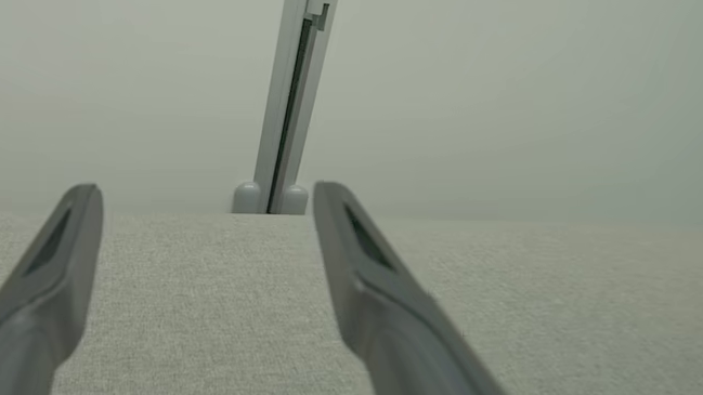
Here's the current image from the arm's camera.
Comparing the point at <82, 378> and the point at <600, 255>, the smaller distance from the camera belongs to the point at <82, 378>.
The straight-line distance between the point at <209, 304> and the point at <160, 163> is 433 mm.
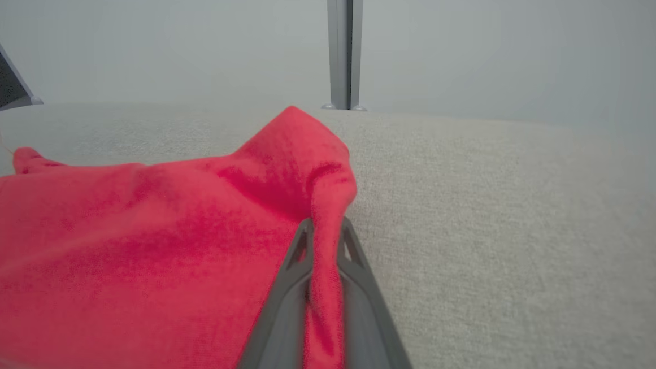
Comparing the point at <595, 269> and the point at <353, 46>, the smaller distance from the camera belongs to the point at <595, 269>.
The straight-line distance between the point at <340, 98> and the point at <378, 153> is 440 mm.
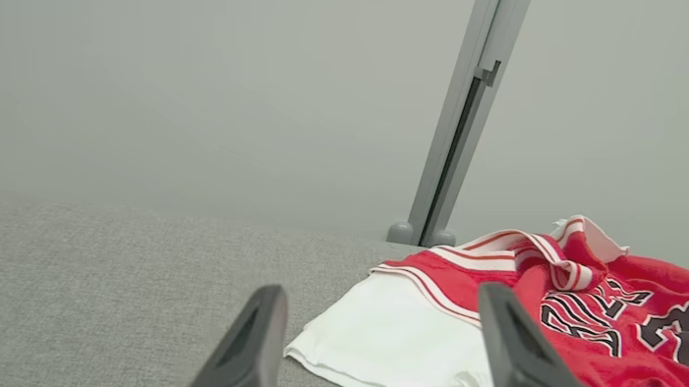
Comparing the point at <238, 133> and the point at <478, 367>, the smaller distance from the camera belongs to the point at <478, 367>.
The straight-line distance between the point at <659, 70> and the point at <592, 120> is 114 mm.
